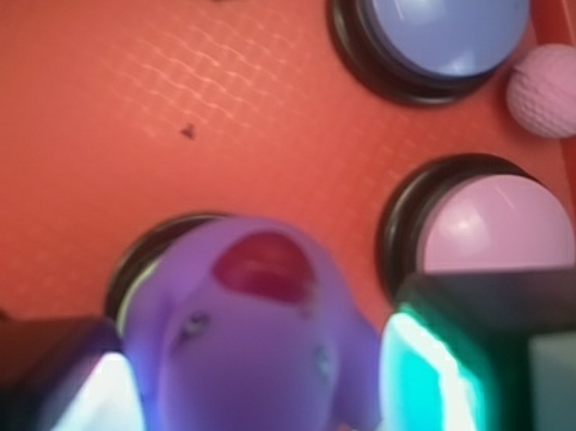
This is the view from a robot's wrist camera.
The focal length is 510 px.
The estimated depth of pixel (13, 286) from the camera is 21.3cm.
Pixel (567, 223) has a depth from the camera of 22.5cm.
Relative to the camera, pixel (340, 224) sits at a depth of 23.5cm.
